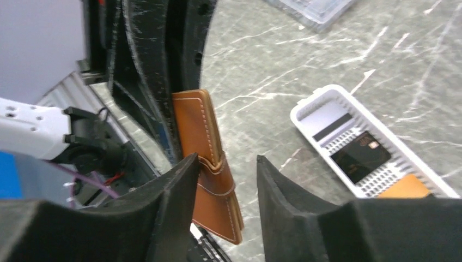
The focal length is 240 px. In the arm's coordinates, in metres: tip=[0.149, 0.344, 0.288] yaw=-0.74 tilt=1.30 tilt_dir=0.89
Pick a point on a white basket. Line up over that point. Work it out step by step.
White basket: pixel (318, 110)
Spot straight below the gripper: (226, 159)
Gap right in the image: about 0.103 m
Gap up in the image: about 0.164 m
Image right, in the arm's axes = (cos(yaw), sin(yaw)) = (cos(-0.74), sin(-0.74)) = (0.738, -0.674)
Image up, in the arm's axes = (-sin(yaw), cos(yaw)) = (0.674, 0.738)
Move = gap right * image right + gap up * image up = 0.103 * (0.738, -0.674) + 0.164 * (0.674, 0.738) = (0.187, 0.052) m
Target = tip + move = (0.149, 0.344) + (0.187, 0.052) = (0.336, 0.396) m
Distance to move = sqrt(0.187^2 + 0.052^2) = 0.194 m
Lined up to begin with (within 0.02 m)? 0.194 >= 0.02, so no
